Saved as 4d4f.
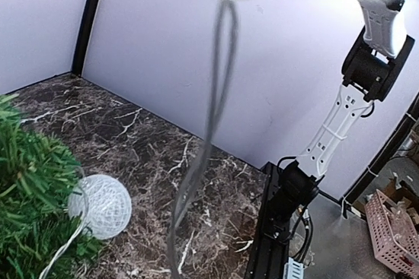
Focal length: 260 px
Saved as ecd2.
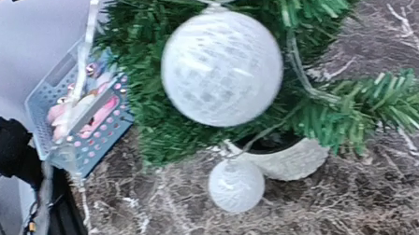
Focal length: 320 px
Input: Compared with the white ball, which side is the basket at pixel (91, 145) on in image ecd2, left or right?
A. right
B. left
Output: B.
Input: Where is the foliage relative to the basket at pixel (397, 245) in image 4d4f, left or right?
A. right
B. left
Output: B.
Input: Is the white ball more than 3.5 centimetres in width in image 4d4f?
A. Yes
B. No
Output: A.
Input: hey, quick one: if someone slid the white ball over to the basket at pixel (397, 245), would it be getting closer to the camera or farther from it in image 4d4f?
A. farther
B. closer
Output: A.
